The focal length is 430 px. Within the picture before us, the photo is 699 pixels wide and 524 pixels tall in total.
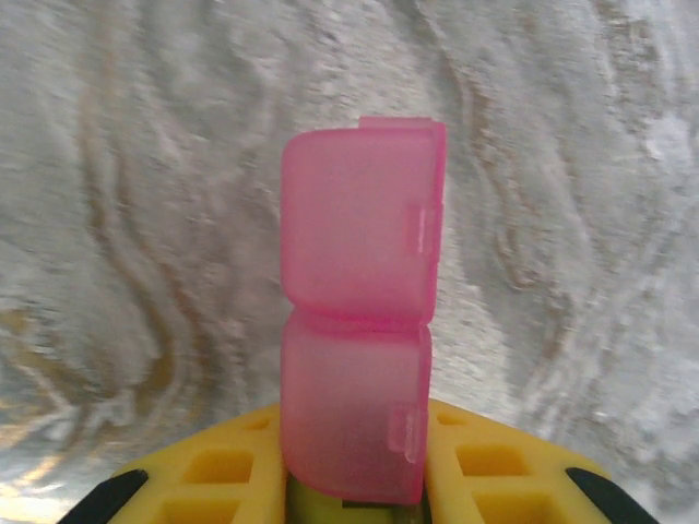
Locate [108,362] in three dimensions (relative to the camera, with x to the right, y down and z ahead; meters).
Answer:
(-0.055, 0.023, 0.096)

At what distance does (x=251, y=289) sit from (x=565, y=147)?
140 millimetres

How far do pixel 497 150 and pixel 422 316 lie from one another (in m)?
0.11

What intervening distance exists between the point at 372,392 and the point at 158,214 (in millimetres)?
65

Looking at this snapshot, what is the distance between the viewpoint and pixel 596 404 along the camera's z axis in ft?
0.70

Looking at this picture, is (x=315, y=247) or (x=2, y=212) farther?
(x=2, y=212)

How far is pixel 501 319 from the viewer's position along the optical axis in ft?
0.55

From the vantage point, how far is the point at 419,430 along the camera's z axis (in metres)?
0.07

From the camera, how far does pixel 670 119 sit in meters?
0.21

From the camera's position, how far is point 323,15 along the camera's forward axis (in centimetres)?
11.3

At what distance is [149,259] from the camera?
0.322 feet

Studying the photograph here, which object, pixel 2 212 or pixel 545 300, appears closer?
pixel 2 212

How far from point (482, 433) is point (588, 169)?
0.500ft

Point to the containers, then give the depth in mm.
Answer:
[355, 328], 65 mm

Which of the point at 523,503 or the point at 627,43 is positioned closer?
the point at 523,503

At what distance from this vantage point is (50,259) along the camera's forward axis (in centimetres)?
8.8

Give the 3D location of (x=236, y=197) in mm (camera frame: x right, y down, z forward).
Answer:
(-29, -16, 107)

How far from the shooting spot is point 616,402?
0.22 m
